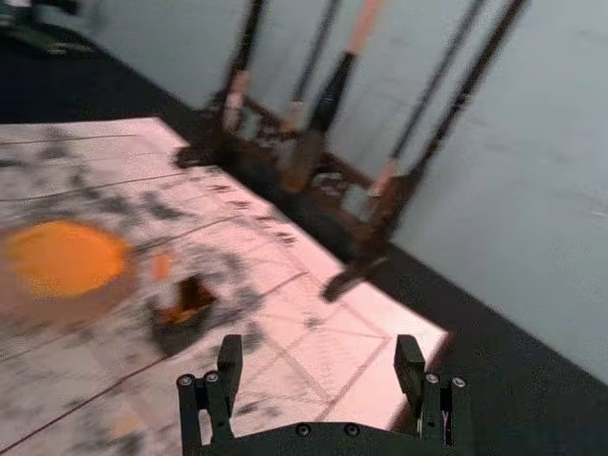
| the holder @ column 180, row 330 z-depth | 24 centimetres |
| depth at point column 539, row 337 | 43 centimetres |
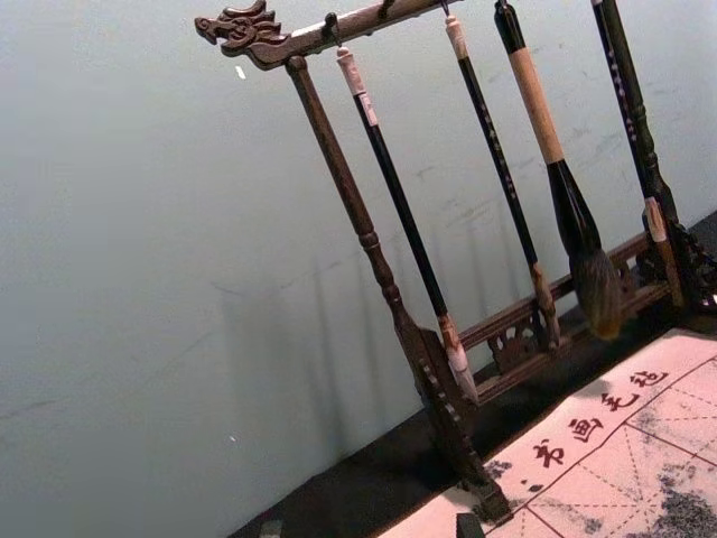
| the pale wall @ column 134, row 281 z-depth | 35 centimetres |
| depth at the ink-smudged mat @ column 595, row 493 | 25 centimetres |
